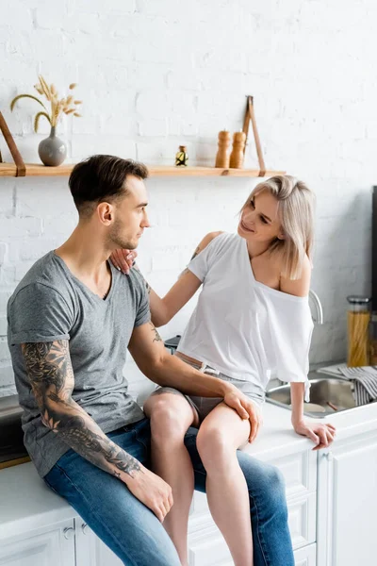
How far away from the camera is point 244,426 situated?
2076 mm

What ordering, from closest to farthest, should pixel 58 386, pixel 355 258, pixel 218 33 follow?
pixel 58 386 < pixel 218 33 < pixel 355 258

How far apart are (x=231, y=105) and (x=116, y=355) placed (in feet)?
4.19

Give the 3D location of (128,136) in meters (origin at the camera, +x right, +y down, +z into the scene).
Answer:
(-0.21, -0.52, 2.60)

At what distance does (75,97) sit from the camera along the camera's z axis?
8.02 ft

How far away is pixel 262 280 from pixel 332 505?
0.84 meters

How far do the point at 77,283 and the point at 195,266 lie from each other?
0.63m

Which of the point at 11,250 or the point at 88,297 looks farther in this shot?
the point at 11,250

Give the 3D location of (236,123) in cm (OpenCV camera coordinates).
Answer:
(19, -64, 289)

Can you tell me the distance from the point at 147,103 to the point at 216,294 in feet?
2.56

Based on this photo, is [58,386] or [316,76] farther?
[316,76]

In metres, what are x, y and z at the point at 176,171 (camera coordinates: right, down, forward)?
(-0.04, -0.40, 2.60)

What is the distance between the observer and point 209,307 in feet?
7.70

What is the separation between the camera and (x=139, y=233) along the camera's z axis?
79.2 inches

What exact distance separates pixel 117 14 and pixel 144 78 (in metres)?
0.24

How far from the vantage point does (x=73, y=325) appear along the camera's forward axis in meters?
1.89

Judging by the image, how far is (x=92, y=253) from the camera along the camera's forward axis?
195cm

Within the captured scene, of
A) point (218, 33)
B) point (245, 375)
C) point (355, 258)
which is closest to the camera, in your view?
point (245, 375)

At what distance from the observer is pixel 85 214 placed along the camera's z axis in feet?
6.37

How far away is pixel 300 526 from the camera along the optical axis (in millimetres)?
2432

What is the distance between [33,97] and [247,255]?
84 cm

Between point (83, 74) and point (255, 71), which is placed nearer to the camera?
point (83, 74)

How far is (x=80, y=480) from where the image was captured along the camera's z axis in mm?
1809
